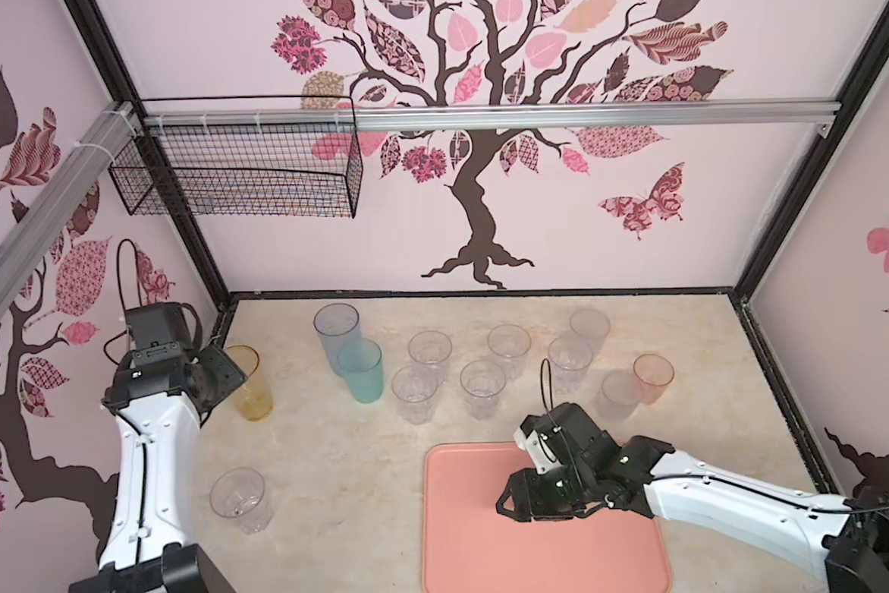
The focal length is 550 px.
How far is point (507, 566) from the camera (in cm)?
84.9
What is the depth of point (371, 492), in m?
0.939
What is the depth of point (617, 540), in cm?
88.7
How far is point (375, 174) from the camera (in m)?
1.053
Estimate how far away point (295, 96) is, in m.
0.919
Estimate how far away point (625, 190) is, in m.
1.094
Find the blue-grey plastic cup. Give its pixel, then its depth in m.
(337, 325), 1.043 m
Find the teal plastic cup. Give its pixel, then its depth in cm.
(362, 361), 108.3 cm
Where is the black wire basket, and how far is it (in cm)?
(314, 170), 81.1 cm
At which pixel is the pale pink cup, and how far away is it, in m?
(620, 395), 1.051 m
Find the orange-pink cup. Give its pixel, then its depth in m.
(654, 373), 1.006 m
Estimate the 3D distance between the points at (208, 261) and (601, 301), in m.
0.852
